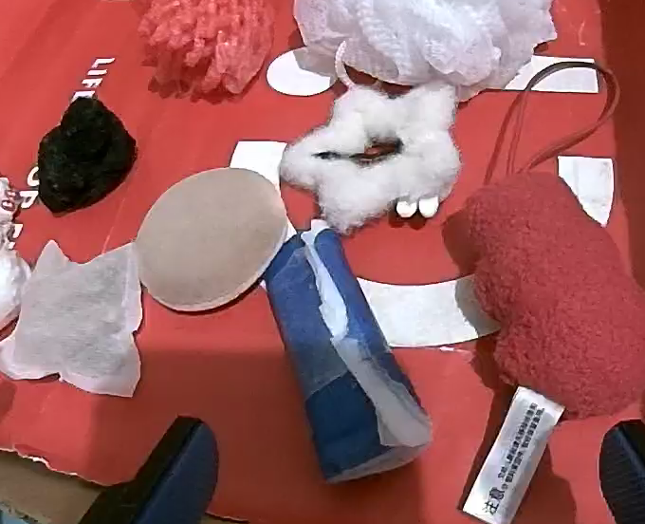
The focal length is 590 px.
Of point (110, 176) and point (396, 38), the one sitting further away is point (110, 176).
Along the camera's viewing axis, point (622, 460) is nine centimetres out.
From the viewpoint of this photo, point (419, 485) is fourteen centimetres away.
